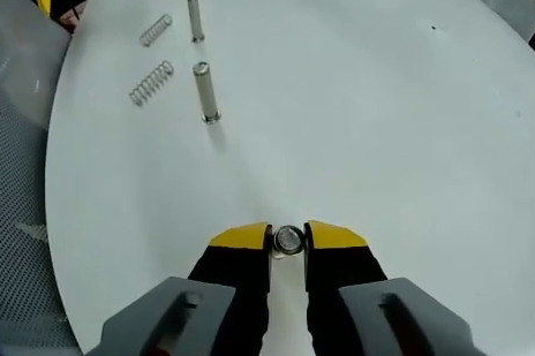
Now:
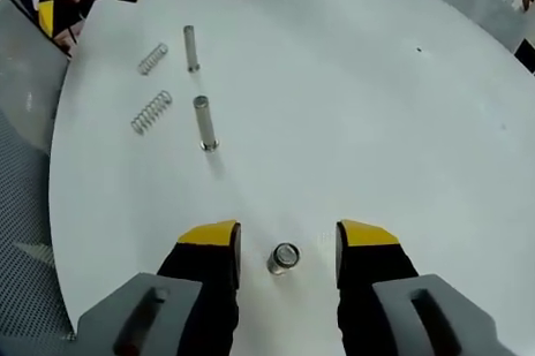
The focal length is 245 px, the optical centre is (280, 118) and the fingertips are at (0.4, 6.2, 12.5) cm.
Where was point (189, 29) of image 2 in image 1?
out of view
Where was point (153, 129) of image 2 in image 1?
[153, 101]
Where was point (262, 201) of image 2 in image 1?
[266, 176]
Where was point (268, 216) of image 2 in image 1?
[271, 193]
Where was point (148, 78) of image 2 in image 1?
[149, 50]
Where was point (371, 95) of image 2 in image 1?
[383, 71]
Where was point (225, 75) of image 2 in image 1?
[230, 47]
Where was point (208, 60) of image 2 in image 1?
[212, 30]
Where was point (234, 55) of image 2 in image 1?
[240, 26]
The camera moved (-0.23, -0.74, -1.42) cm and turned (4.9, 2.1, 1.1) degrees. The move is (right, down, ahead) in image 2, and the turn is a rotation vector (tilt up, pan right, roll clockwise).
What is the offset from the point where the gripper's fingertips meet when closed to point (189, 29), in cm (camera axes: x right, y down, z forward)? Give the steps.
Match in image 1: out of view, so can't triangulate
Estimated depth: about 24.5 cm
Right of the camera: about -10.0 cm
Down from the camera: about -9.8 cm
Offset = (right, down, depth) - fingertips = (-10.0, -9.8, 24.5) - (0.4, 6.2, 12.5) = (-10.4, -16.0, 12.0) cm
Between the fingers? no
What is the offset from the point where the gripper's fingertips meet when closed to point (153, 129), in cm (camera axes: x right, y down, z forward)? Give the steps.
Match in image 1: (153, 101)
Lens distortion: noticeable, but triangulation still works here
Corrected for the turn = (153, 101) rotated by (-4.9, -2.1, -1.1) degrees = (142, 124)
Parallax in x = 142 - 153 = -11 px
Pixels from centre = 142 - 280 = -138 px
Depth = (focal length * move right - pixels from centre * move ahead) / parallax = (245 * (-0.23) - (-138) * (-1.42)) / (-11) = (-56.35 - 195.96) / (-11) = -252.31 / (-11) = 22.9 cm
Right of the camera: about -13.1 cm
Down from the camera: about 1.2 cm
Offset = (right, down, depth) - fingertips = (-13.1, 1.2, 22.9) - (0.4, 6.2, 12.5) = (-13.5, -5.0, 10.4) cm
Between the fingers? no
